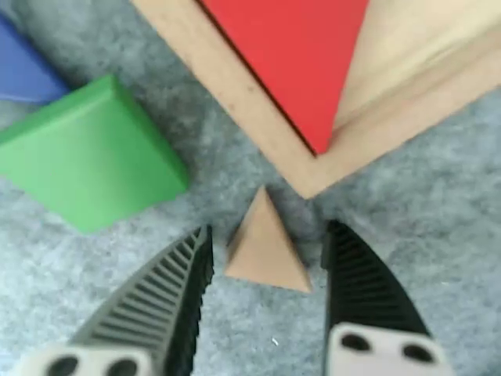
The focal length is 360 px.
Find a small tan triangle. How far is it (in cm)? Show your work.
Position in the image: (265, 249)
Edge pixels: (225, 269), (288, 237)
Size in pixels = √((288 − 225)² + (269 − 237)²) = 71 px
Actual size ≈ 2.2 cm
Distance from the camera = focal length × actual size ÷ size in pixels = 360 × 2.2 ÷ 71 = 11.2 cm
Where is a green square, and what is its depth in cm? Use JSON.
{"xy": [90, 153], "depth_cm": 8.4}
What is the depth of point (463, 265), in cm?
13.0
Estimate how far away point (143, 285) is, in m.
0.092
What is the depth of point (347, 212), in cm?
11.4
